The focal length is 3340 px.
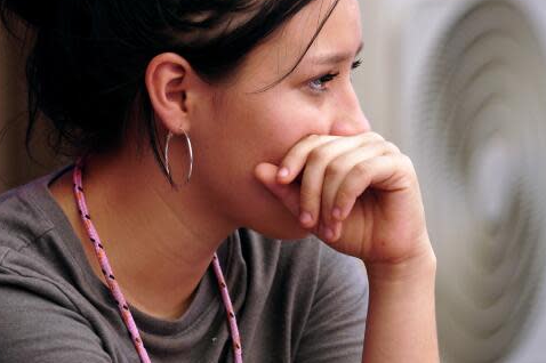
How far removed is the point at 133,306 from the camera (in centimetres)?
321

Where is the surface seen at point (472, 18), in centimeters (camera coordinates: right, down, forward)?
(41, -33, 684)

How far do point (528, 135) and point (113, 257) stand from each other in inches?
161

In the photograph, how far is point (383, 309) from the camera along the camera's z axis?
3.27 meters

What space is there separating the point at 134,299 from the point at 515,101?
3.97 meters

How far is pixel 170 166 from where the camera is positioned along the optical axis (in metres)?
3.23

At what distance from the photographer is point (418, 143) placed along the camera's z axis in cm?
667

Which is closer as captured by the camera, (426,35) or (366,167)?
(366,167)

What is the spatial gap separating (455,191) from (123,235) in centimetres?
368

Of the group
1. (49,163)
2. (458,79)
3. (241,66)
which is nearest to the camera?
(241,66)

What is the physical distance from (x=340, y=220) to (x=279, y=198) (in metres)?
0.06

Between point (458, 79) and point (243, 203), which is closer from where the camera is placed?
point (243, 203)

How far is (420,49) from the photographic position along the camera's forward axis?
259 inches

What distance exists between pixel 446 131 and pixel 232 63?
3.74 metres

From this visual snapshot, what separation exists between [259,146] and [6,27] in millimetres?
327

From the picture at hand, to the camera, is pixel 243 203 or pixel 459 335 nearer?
pixel 243 203

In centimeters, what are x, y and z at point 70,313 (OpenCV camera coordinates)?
(-18, 12, 301)

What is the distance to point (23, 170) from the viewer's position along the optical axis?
6.08m

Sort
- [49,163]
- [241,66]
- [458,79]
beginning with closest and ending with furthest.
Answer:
[241,66] < [49,163] < [458,79]

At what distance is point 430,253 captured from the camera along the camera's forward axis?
3314 millimetres

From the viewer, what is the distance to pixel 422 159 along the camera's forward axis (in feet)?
22.0

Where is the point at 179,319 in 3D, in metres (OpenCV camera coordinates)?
(-0.09, 0.14, 3.31)

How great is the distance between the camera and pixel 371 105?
6.51 m
